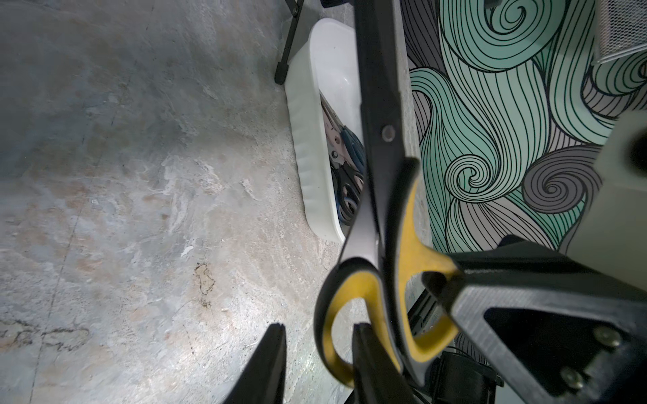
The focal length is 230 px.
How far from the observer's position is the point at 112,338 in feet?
0.545

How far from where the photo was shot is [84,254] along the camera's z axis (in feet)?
0.518

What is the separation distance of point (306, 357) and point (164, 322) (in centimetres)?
17.5

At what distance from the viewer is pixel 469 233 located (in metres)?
0.594

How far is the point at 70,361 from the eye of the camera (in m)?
0.152

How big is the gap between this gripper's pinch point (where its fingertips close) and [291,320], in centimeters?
20.0

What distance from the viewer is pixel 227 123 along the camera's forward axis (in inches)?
9.00

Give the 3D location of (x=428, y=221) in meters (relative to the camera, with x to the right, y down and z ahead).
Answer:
(0.275, 0.037, 0.570)

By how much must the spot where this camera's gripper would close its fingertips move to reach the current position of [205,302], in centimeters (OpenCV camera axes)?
(-10.6, 3.4, 11.5)

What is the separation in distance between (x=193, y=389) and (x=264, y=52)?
0.328 m

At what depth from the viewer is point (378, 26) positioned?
0.067 metres

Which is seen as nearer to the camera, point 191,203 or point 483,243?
point 191,203

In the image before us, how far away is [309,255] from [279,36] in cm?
25.7

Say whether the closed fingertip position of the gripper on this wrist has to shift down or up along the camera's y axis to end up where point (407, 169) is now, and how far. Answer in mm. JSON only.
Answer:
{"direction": "up", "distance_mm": 64}

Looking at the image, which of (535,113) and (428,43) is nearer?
(535,113)

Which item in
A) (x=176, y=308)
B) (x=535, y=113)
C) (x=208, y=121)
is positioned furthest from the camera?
(x=535, y=113)

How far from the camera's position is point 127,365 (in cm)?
17.1

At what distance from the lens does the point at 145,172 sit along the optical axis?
0.183m

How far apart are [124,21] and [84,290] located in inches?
7.52

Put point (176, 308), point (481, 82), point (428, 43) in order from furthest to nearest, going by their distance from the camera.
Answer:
point (428, 43)
point (481, 82)
point (176, 308)

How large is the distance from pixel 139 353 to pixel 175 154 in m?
0.152

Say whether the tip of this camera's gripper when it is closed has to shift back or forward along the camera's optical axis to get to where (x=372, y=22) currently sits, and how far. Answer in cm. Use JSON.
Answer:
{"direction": "back", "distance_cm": 2.9}

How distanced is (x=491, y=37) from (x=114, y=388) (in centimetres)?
74.7

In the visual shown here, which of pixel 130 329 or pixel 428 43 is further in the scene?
pixel 428 43

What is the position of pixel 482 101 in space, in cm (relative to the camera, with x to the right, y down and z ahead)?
(36.7, -22.0, 50.8)

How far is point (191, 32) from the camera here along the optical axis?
20.9 cm

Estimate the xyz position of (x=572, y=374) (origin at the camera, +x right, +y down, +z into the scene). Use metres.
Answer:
(0.110, 0.069, 0.098)
